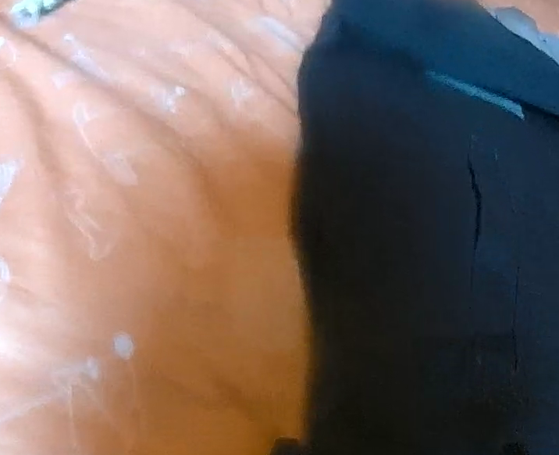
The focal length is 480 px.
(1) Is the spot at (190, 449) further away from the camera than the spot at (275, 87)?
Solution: No.
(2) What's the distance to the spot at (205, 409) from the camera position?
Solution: 127 millimeters.
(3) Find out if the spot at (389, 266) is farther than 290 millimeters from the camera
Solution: No.
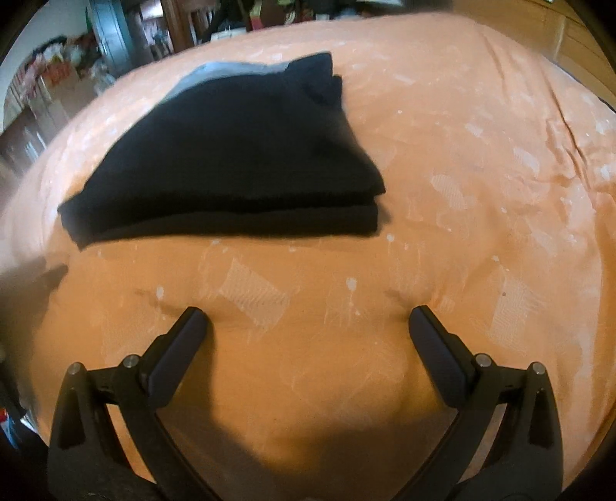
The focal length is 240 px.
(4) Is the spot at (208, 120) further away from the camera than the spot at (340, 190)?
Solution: Yes.
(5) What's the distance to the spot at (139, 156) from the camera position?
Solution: 164 millimeters.
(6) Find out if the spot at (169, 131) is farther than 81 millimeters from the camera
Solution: Yes.
